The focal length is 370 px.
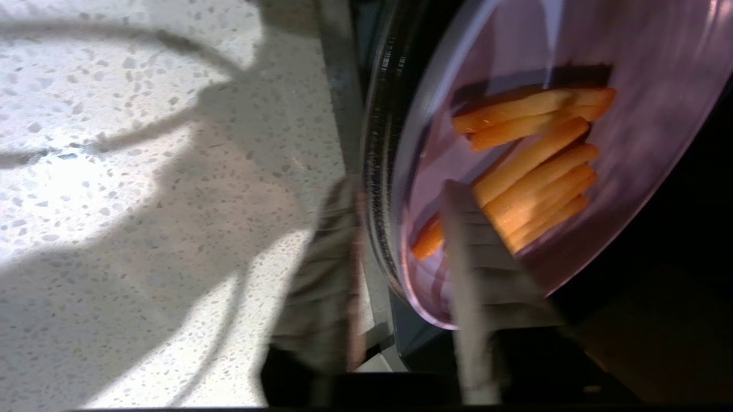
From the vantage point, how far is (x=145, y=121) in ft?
0.498

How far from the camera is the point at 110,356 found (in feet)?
0.677

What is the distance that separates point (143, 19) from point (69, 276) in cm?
12.1

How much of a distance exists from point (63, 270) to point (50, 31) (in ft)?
0.339

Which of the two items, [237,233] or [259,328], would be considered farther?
[259,328]

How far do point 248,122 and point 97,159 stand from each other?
0.063 meters

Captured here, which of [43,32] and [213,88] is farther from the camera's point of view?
[213,88]

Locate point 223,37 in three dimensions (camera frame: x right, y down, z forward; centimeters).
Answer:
(-5.7, -7.0, 14.8)

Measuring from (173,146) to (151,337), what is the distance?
12.0cm

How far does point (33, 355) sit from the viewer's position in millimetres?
183

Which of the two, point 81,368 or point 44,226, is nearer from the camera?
point 44,226

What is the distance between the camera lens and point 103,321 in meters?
0.192

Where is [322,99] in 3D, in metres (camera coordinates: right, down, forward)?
(-0.022, -0.056, 0.186)

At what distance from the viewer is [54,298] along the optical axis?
0.173 metres

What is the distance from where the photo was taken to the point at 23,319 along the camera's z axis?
0.171 meters

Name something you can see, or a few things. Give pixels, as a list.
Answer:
- dark turntable (377, 143)

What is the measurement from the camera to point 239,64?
15.7 centimetres

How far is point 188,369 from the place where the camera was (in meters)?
0.243
